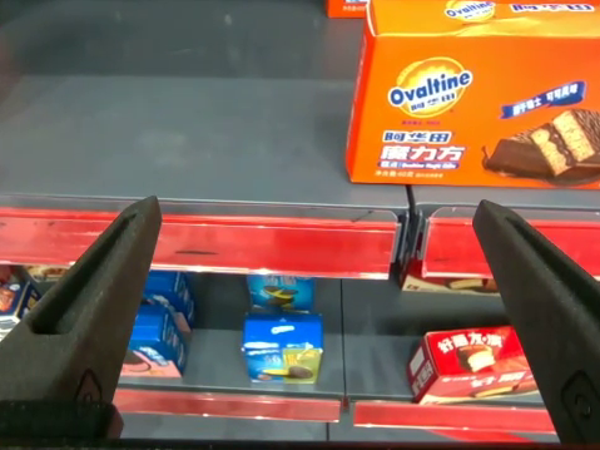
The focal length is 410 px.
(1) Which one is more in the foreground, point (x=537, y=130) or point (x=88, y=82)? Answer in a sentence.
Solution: It looks like point (x=537, y=130) is nearer.
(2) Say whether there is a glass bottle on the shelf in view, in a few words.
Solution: No, only boxes are visible
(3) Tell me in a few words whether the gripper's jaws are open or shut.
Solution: Open, spread apart
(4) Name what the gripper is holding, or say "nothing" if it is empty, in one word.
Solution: Nothing
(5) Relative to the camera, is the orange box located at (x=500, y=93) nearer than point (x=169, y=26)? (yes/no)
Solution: yes
